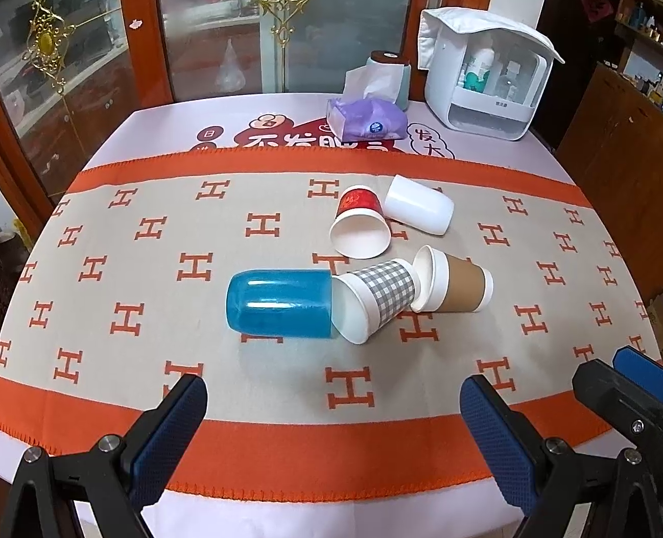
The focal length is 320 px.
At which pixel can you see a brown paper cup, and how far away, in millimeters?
(456, 280), 317 millimeters

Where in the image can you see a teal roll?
[404, 91]

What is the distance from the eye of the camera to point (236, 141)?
554mm

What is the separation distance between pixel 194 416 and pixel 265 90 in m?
0.845

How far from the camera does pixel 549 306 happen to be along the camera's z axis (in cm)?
37.6

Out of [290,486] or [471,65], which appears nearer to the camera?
[290,486]

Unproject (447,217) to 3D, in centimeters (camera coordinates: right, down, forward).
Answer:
(15.4, -7.0, 39.7)

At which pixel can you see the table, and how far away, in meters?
(279,521), 0.216 meters

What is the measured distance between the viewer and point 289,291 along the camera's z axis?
0.295 m

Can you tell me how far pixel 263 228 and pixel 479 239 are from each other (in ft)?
1.040

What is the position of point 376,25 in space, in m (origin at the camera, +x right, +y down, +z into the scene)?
(0.112, -0.618, 0.611)

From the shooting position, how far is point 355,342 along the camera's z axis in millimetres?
318

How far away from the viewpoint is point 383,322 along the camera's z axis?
0.992 feet

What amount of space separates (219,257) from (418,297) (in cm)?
24.9

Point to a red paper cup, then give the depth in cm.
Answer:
(361, 228), 37.3 cm

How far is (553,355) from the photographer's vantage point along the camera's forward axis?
33.1 centimetres

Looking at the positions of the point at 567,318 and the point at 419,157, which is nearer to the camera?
the point at 567,318

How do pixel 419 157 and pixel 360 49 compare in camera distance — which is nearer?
pixel 419 157

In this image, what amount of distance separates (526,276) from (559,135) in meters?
2.470

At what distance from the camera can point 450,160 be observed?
1.856 feet

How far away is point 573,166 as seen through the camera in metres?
1.694

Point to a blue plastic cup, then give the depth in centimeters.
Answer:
(279,304), 29.1 centimeters

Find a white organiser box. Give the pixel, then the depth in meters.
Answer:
[487,77], 0.543 meters
